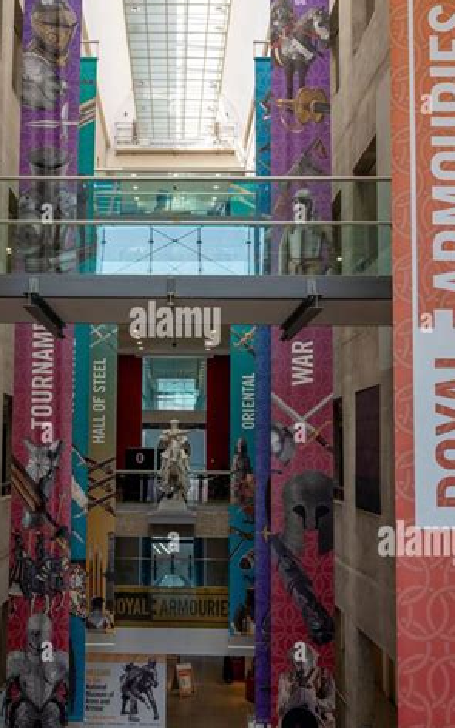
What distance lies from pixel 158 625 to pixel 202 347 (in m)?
12.5

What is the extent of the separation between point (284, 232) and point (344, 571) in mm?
6504

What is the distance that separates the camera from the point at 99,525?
2135 centimetres

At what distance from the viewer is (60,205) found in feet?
34.3

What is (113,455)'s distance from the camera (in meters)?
21.8

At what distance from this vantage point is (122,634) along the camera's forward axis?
783 inches

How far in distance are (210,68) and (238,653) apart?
2210 centimetres

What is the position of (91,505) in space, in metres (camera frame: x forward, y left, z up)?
(21.18, 3.14, -3.26)

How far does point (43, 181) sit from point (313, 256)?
10.4ft

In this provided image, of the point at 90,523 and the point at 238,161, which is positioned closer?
the point at 90,523

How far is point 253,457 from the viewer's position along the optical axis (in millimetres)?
20977

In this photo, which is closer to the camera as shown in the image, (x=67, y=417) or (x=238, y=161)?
(x=67, y=417)

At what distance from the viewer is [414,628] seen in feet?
25.7

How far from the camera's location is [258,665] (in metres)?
15.0

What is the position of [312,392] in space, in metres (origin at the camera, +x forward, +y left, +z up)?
(12.58, -1.14, -0.39)

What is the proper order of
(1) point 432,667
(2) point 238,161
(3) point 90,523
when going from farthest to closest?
1. (2) point 238,161
2. (3) point 90,523
3. (1) point 432,667

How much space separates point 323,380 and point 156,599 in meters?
9.37

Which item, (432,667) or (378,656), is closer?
(432,667)

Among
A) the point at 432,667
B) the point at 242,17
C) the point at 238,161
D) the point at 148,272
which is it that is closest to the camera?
the point at 432,667

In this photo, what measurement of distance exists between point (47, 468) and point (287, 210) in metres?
5.14

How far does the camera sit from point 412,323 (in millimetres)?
8177

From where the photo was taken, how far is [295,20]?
1246 centimetres

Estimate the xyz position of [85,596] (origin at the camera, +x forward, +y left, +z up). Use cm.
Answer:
(1947, 302, -494)
